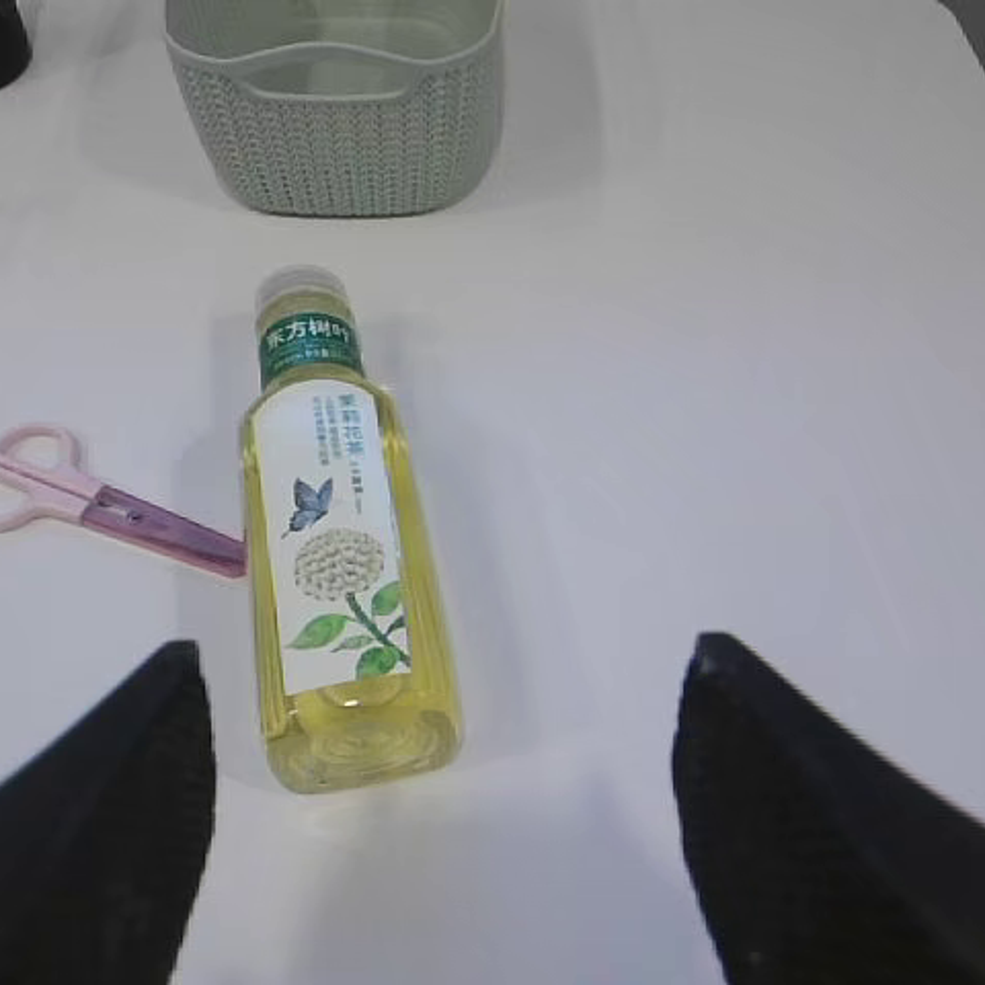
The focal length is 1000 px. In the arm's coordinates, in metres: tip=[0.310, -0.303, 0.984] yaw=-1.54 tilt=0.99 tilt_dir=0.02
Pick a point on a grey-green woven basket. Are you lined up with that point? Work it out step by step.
Grey-green woven basket: at (335, 124)
Going straight down, the gripper lands at: (411, 926)
Gap right in the image ≈ -0.035 m
Gap up in the image ≈ 0.318 m
Image right, in the arm's axes = (cos(yaw), sin(yaw)) = (cos(-1.54), sin(-1.54)) = (0.031, -1.000)
Image up, in the arm's axes = (-sin(yaw), cos(yaw)) = (1.000, 0.031)
Move = gap right × image right + gap up × image up = -0.035 × (0.031, -1.000) + 0.318 × (1.000, 0.031) = (0.317, 0.045) m
Target = tip + move = (0.310, -0.303) + (0.317, 0.045) = (0.627, -0.258) m
Length of the move = √(0.317² + 0.045²) = 0.320 m
Lined up (within 0.02 m)? 0.320 ≥ 0.02, so no
